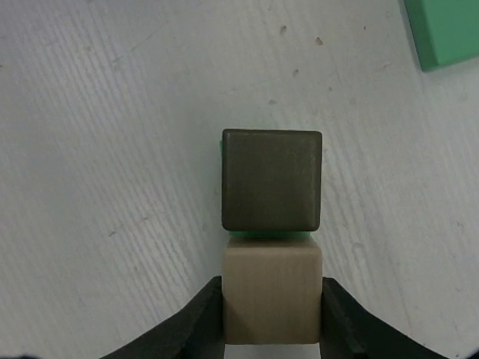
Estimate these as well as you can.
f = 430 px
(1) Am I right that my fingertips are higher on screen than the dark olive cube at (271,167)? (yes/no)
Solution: No.
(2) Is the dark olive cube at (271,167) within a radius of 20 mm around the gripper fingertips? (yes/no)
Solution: No.
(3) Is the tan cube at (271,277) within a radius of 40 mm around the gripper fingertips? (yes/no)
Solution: Yes.
